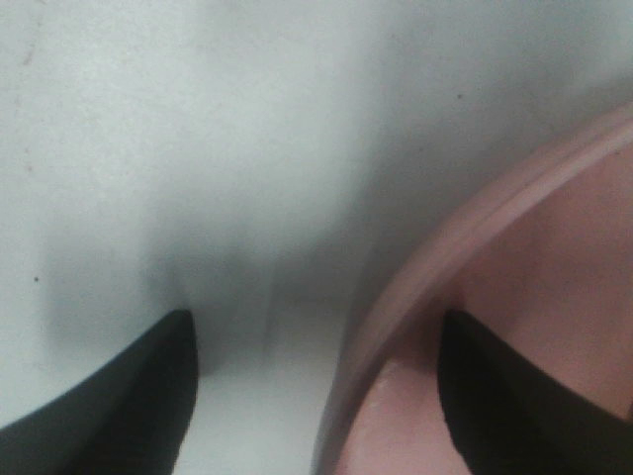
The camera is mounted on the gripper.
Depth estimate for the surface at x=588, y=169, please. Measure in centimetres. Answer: 11.5 cm
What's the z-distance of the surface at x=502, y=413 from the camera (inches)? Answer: 3.7 in
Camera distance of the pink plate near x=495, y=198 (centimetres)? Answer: 11.5 cm
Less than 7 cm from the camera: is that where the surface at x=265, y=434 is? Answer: No
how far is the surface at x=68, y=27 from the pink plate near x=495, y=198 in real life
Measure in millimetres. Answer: 97 mm
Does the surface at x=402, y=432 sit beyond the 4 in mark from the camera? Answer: Yes
